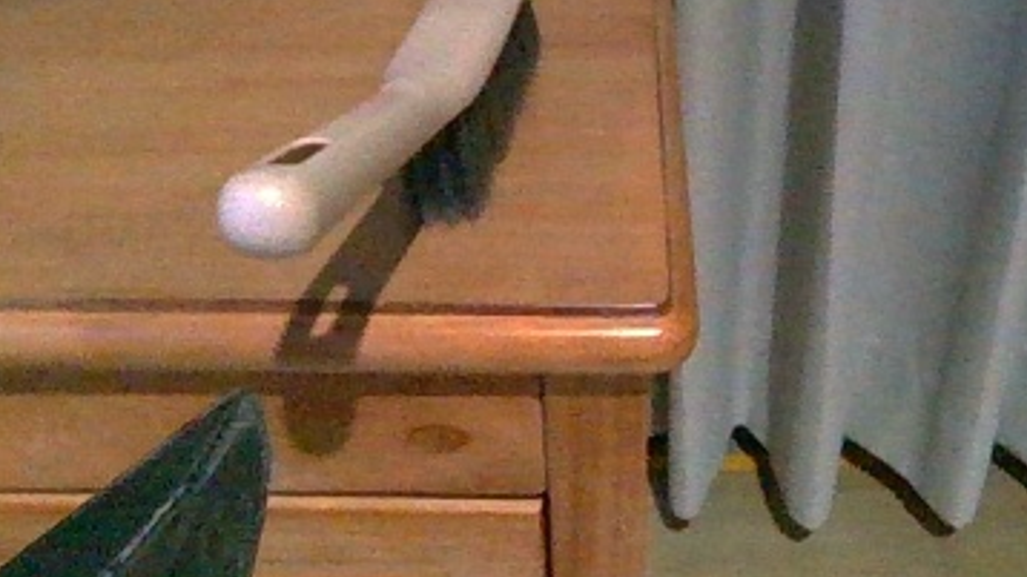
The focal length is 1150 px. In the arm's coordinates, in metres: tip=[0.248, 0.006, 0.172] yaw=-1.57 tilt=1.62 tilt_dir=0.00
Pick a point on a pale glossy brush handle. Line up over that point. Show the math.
Pale glossy brush handle: pixel (276, 208)
Spot straight below the gripper: below the picture
Offset right in the picture: about -0.094 m
Offset up in the picture: about 0.160 m
Picture right, in the arm's axes = (cos(yaw), sin(yaw)) = (cos(-1.57), sin(-1.57)) = (0.001, -1.000)
Picture up, in the arm's axes = (-sin(yaw), cos(yaw)) = (1.000, 0.001)
Move = offset right * picture right + offset up * picture up = -0.094 * (0.001, -1.000) + 0.160 * (1.000, 0.001) = (0.160, 0.094) m
Goal = tip + move = (0.248, 0.006) + (0.160, 0.094) = (0.408, 0.100) m
Distance to move = sqrt(0.160^2 + 0.094^2) = 0.186 m
Lined up already (within 0.02 m)? 0.186 >= 0.02, so no
